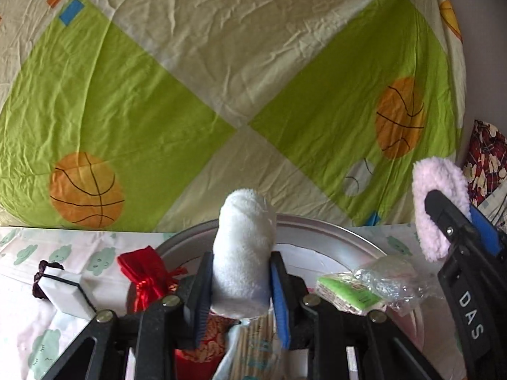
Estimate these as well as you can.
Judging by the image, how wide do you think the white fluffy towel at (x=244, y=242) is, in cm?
3.0 centimetres
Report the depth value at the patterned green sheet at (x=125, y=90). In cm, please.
23.2 centimetres
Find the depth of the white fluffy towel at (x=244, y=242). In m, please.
0.113 metres
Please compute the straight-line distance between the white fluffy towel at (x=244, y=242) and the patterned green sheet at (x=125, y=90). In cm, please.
25.2 centimetres
